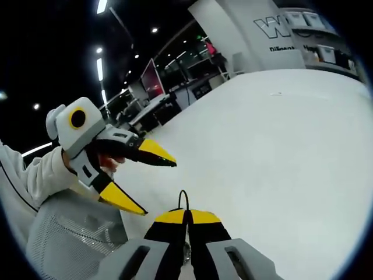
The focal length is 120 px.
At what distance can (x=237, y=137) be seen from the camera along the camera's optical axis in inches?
10.22

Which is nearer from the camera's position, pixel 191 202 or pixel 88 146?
pixel 88 146

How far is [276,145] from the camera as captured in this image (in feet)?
0.604

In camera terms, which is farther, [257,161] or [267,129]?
[267,129]

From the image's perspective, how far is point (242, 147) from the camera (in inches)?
8.97

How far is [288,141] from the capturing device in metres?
0.173

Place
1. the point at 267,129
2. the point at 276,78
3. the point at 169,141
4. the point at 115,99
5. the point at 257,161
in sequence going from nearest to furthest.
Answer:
the point at 257,161 → the point at 267,129 → the point at 169,141 → the point at 276,78 → the point at 115,99

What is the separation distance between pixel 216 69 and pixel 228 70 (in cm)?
24.5

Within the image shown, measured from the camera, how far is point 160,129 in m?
0.573

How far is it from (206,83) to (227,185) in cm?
223.3

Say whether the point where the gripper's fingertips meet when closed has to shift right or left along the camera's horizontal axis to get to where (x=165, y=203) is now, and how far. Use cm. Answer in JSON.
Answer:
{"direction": "left", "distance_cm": 4.6}

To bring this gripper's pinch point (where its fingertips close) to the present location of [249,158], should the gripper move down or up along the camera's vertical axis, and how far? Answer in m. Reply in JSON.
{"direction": "up", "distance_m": 0.044}

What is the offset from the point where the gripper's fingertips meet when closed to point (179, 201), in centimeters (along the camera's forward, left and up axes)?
(6.8, 1.8, -2.8)

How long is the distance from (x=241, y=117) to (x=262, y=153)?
0.166 meters

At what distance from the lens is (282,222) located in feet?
0.301

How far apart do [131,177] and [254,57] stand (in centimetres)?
224.9

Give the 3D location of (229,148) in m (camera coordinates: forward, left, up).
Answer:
(0.244, -0.085, -0.001)

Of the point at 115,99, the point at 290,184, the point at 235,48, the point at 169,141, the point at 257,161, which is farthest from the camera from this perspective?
the point at 115,99

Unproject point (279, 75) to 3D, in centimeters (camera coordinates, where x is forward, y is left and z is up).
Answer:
(48.9, -53.9, 43.2)

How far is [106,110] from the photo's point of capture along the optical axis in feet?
11.549

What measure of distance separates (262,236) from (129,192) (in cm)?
31.0

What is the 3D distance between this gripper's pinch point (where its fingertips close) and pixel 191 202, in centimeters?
6.4

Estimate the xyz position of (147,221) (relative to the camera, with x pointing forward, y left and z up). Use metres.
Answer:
(0.190, 0.075, -0.133)

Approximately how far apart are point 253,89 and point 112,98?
453.6cm

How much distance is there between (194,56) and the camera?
8.738 feet

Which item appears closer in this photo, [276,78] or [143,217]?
[143,217]
